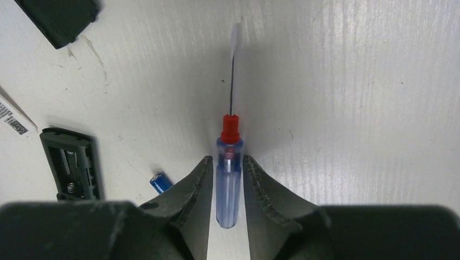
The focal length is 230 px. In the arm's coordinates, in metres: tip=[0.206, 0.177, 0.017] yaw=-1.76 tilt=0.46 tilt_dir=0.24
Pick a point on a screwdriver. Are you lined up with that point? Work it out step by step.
Screwdriver: pixel (229, 142)
Spot straight below the gripper: (228, 160)
Offset right in the picture ≈ 0.001 m
Offset up in the picture ≈ 0.015 m
Picture right, in the arm's axes = (cos(yaw), sin(yaw)) = (cos(-1.76), sin(-1.76)) = (-0.188, -0.982)
Picture up, in the arm's axes = (-sin(yaw), cos(yaw)) = (0.982, -0.188)
Move = offset right × picture right + offset up × picture up = 0.001 × (-0.188, -0.982) + 0.015 × (0.982, -0.188) = (0.015, -0.004) m
New position = tip + move = (0.206, 0.177) + (0.015, -0.004) = (0.221, 0.173) m
Distance to move = √(0.015² + (-0.004)²) = 0.016 m
Lined up (within 0.02 m)? 0.016 < 0.02, so yes
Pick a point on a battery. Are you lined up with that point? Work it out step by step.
Battery: pixel (160, 181)
Spot straight below the gripper: (228, 160)
Offset right in the picture ≈ -0.051 m
Offset up in the picture ≈ -0.025 m
Picture right, in the arm's axes = (cos(yaw), sin(yaw)) = (cos(-1.76), sin(-1.76)) = (-0.188, -0.982)
Picture up, in the arm's axes = (-sin(yaw), cos(yaw)) = (0.982, -0.188)
Move = offset right × picture right + offset up × picture up = -0.051 × (-0.188, -0.982) + (-0.025) × (0.982, -0.188) = (-0.015, 0.055) m
New position = tip + move = (0.206, 0.177) + (-0.015, 0.055) = (0.191, 0.232) m
Distance to move = √((-0.015)² + 0.055²) = 0.057 m
Lined up (within 0.02 m)? 0.057 ≥ 0.02, so no
